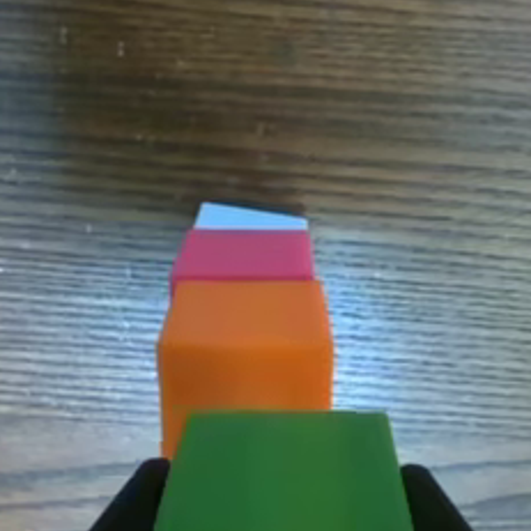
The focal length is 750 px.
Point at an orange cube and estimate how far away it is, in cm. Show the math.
Pixel: (244, 352)
Edges: (159, 368), (332, 368)
Span in the image = 332 − 159 = 173 px
Physical span ≈ 2.5 cm
Depth = focal length × physical span / span in the image = 750 × 2.5 / 173 = 10.8 cm
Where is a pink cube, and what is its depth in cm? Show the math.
Pixel: (244, 256)
Edges: (176, 261), (308, 250)
Span in the image = √((308 − 176)² + (261 − 250)²) = 132 px
Physical span ≈ 2.5 cm
Depth = focal length × physical span / span in the image = 750 × 2.5 / 132 = 14.2 cm
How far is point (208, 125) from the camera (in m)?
0.175
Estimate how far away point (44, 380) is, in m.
0.196
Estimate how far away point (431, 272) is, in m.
0.188
